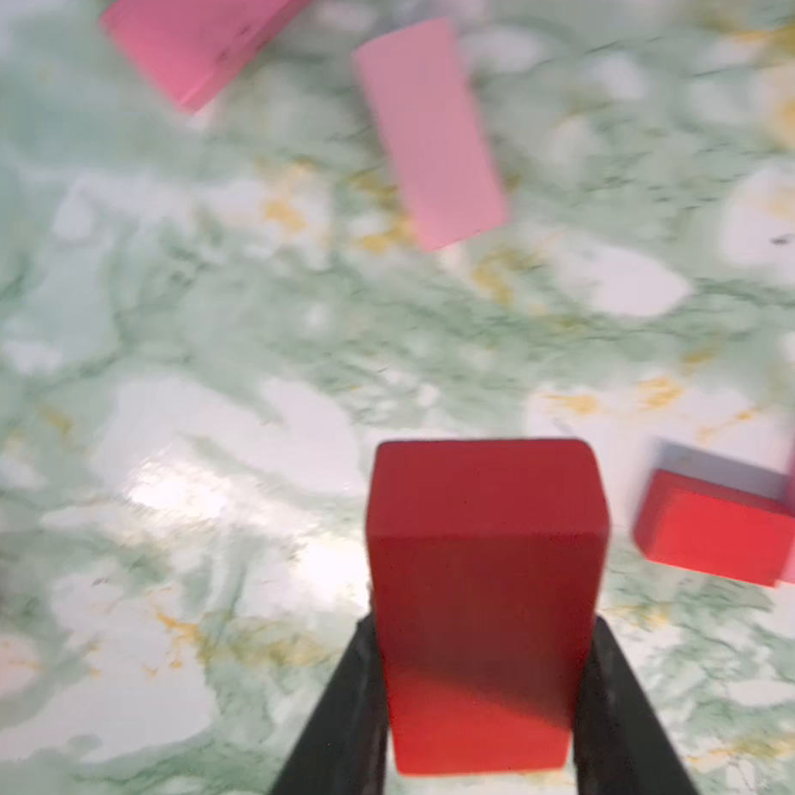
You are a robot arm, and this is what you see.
Question: What's the small pink block at (408, 64)'s width?
Answer: 2.9 centimetres.

